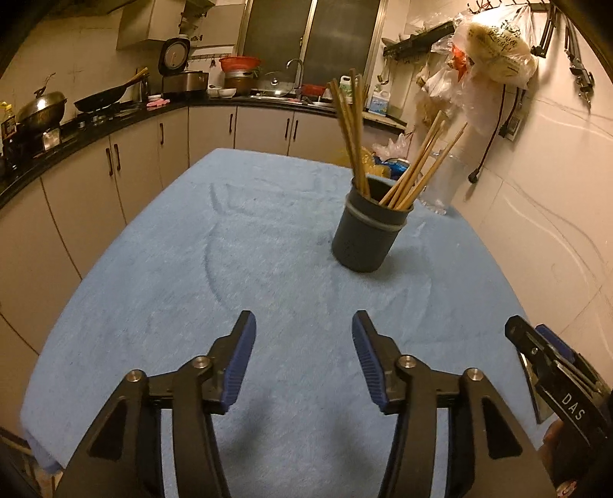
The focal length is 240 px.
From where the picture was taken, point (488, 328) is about 25.1 centimeters away.
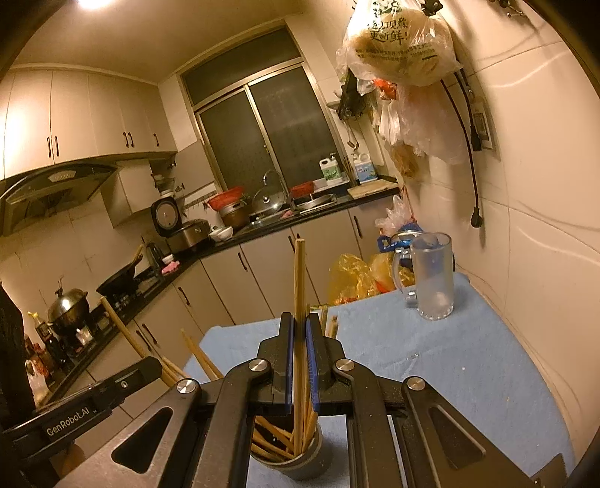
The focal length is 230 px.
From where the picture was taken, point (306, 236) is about 140.5 centimeters away.
